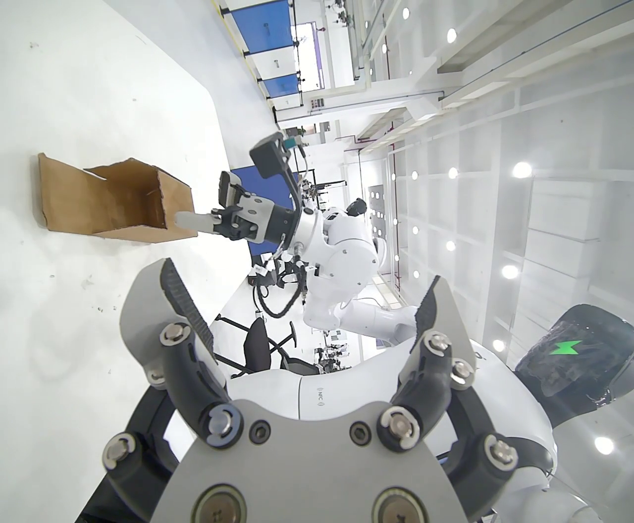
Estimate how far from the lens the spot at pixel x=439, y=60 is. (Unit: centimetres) 470.6 cm
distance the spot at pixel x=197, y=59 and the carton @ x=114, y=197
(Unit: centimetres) 321.7 cm
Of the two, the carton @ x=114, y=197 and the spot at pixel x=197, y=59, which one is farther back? the spot at pixel x=197, y=59
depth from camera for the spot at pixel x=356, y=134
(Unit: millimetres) 6741 mm
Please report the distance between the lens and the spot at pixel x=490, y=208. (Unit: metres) 5.217 m
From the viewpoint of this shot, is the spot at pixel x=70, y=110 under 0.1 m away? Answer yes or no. no
